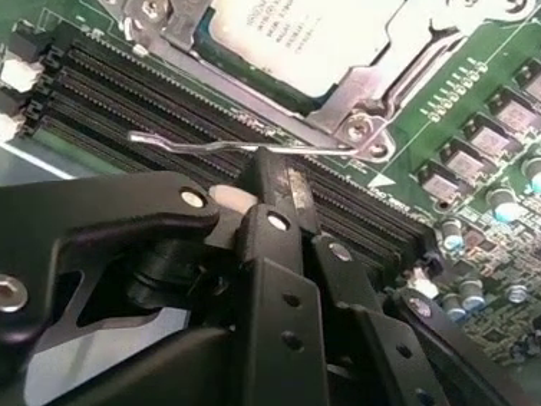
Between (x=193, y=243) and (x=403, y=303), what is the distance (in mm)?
47

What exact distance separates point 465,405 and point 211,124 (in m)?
0.114

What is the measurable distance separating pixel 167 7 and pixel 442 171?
0.099 meters

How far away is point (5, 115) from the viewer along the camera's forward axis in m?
0.170

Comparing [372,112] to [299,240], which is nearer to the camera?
[299,240]

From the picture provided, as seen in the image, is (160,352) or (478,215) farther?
(478,215)

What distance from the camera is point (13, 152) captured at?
18.9cm

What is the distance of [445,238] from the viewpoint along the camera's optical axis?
198 millimetres

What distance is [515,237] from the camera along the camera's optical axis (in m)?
0.206

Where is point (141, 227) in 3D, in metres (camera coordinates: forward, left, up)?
(0.098, 0.023, -0.004)

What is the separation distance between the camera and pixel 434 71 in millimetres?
164

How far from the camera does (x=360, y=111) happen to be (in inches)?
6.84

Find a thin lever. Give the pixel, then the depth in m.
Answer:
[201, 147], 0.189 m

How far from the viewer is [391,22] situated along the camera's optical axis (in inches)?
6.05

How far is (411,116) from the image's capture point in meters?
0.179

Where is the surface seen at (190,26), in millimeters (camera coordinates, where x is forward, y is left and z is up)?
(159, 23, 49)

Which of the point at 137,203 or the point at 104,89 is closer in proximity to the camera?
the point at 137,203
